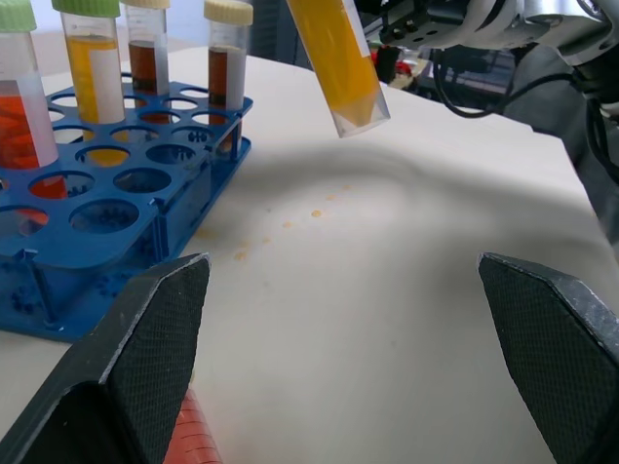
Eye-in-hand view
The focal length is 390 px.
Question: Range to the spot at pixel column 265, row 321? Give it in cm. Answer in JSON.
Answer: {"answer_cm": 19.7}

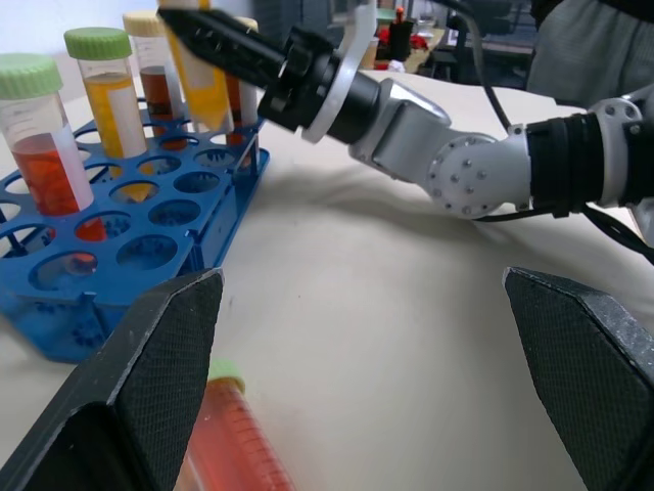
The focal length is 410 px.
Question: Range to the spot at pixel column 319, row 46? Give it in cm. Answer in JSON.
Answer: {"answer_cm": 25.7}

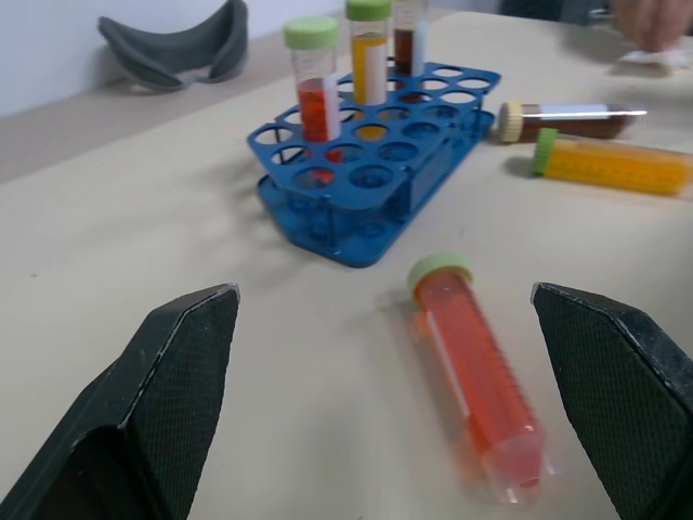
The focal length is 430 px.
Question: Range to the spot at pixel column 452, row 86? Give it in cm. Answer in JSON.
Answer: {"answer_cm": 36.2}

